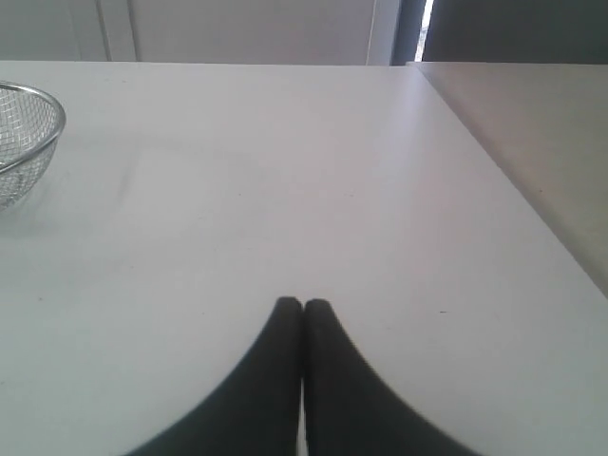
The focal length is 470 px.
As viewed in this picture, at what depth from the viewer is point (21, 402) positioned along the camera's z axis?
0.266 metres

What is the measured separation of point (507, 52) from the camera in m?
1.002

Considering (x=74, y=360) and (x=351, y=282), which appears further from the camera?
(x=351, y=282)

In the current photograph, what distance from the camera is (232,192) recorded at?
1.433ft

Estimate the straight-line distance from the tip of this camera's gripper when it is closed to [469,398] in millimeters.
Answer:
197

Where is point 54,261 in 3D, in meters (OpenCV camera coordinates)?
(-0.189, 0.041, 0.359)

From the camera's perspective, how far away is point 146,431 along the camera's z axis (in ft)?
0.834

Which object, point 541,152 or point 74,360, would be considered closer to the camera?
point 74,360

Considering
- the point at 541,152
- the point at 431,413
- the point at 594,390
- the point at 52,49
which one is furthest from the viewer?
the point at 52,49

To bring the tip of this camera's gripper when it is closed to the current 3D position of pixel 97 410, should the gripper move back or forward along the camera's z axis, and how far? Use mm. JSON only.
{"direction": "forward", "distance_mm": 143}

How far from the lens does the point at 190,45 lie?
96.8cm

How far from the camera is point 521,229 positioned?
1.324 ft

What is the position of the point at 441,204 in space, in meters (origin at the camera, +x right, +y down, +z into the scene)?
(0.127, -0.002, 0.430)

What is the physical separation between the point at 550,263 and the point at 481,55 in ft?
2.485

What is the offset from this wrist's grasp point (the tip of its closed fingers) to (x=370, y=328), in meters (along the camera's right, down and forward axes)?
(0.044, 0.047, 0.193)

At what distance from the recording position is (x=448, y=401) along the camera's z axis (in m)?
0.273

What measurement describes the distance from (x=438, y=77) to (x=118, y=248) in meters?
0.536

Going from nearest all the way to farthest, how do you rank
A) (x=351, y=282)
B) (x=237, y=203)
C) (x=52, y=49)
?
(x=351, y=282)
(x=237, y=203)
(x=52, y=49)

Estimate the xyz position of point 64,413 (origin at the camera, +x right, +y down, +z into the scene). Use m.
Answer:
(-0.132, 0.114, 0.261)

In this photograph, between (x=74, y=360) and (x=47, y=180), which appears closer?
(x=74, y=360)

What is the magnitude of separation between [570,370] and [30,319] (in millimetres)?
347

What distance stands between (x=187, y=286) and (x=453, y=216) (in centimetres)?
23.5

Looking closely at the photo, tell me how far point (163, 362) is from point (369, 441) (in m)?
0.257

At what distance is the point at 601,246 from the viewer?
0.402 metres

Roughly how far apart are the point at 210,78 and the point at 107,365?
0.462m

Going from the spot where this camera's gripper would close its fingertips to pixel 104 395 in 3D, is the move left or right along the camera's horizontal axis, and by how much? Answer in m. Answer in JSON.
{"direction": "left", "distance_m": 0.115}

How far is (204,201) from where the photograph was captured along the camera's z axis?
1.390ft
